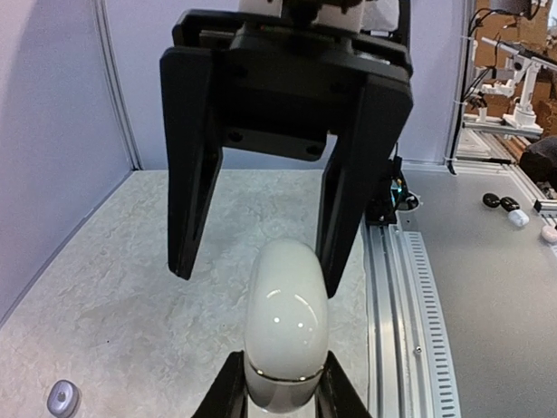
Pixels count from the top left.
measured depth of the spot at [455, 65] = 26.3 inches
camera proximity the spot at [259, 131] vs the spot at [498, 306] = the spot at [259, 131]
lens-to-spot at [262, 136] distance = 5.7 inches
Euclidean the spot at [501, 115]–the spot at [259, 131] = 56.9 inches
depth at the spot at [404, 374] = 14.3 inches
sensor-to-spot at [501, 115] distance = 43.2 inches
measured depth of the spot at [109, 166] = 34.2 inches
